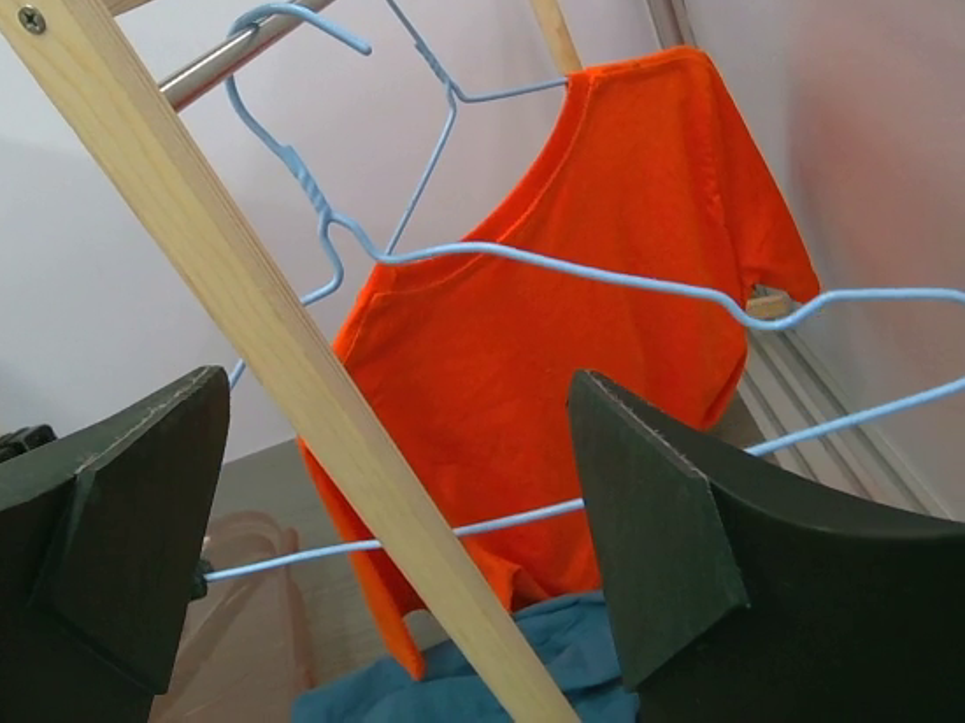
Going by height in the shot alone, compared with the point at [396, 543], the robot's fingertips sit higher.
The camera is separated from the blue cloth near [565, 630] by 0.485m.
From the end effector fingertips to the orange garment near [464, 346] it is 0.295m.
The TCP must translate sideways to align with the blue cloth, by 0.116m right.
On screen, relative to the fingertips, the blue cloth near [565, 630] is lower.
